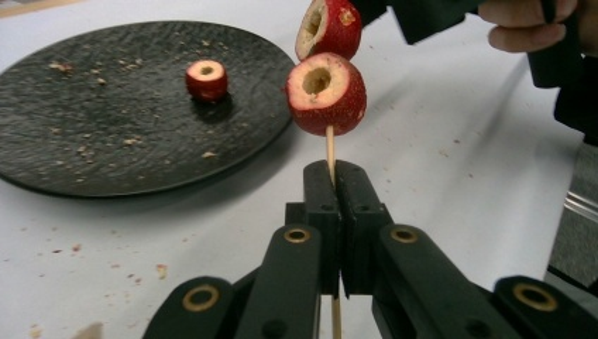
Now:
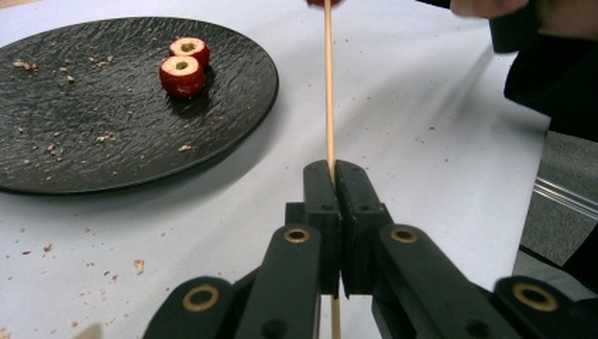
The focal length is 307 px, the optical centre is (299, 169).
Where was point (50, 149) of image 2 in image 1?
[80, 150]
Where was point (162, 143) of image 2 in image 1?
[187, 148]
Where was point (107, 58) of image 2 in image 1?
[136, 61]
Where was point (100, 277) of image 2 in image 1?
[125, 279]
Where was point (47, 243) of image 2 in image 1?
[76, 243]
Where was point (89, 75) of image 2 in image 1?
[119, 78]
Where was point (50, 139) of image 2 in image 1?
[80, 140]
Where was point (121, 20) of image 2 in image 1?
[150, 24]
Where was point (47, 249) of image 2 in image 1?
[76, 249]
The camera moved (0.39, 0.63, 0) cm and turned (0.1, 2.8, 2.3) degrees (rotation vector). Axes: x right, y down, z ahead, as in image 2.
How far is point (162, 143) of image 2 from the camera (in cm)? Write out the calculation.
Same point in image 1: (187, 148)
Lens distortion: small
Corrected for the turn = (187, 148) rotated by (-0.1, -2.8, -2.3) degrees = (169, 153)
Disparity in y = 153 - 143 = 10 px
Pixels from centre = 153 - 169 = -16 px
Depth = (focal length * move down - pixels from centre * move ahead) / disparity = (307 * 0.63 - (-16) * 0) / 10 = (193.41 - 0) / 10 = 193.41 / 10 = 19.3 cm
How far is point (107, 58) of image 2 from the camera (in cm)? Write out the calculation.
Same point in image 1: (136, 61)
Lens distortion: small
Corrected for the turn = (136, 61) rotated by (-0.1, -2.8, -2.3) degrees = (112, 66)
Disparity in y = 66 - 58 = 8 px, too small to triangulate
Depth by eye: about 24.7 cm
